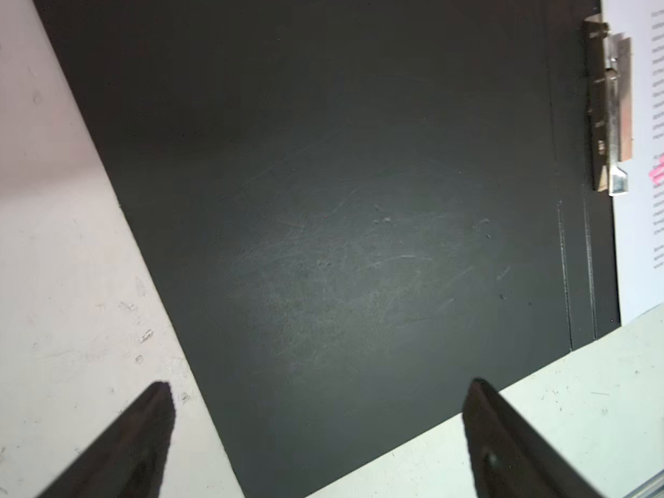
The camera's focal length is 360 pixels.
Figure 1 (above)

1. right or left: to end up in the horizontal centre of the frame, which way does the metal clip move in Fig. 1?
Left.
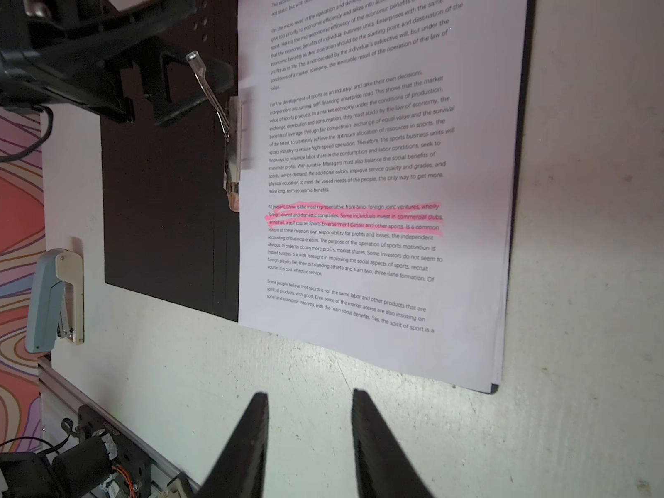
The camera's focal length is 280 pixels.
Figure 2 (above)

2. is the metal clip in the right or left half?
Left.
